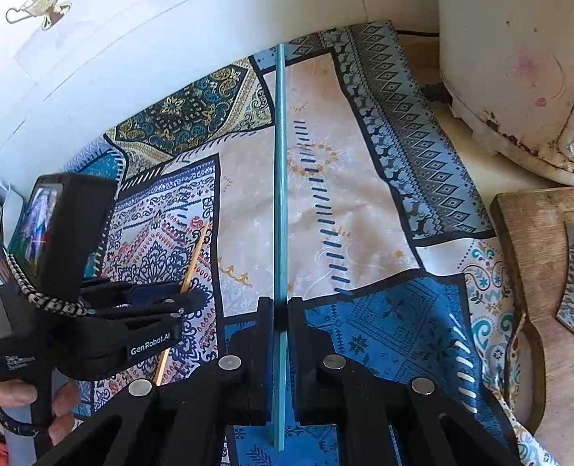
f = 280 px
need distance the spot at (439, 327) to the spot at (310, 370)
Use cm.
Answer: Roughly 12.7 centimetres.
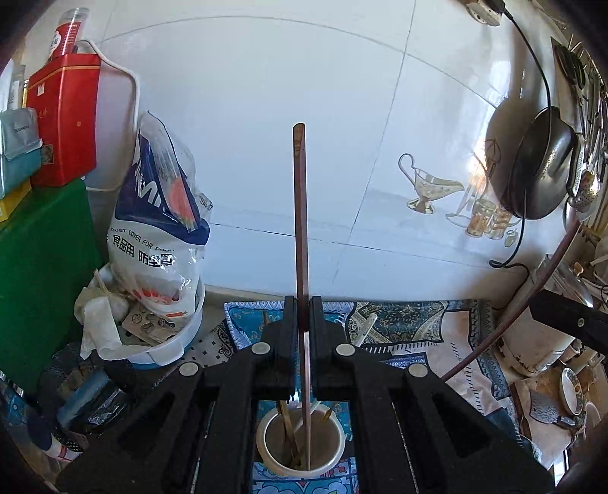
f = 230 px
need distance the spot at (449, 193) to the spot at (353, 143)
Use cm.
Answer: Roughly 17.7 centimetres.
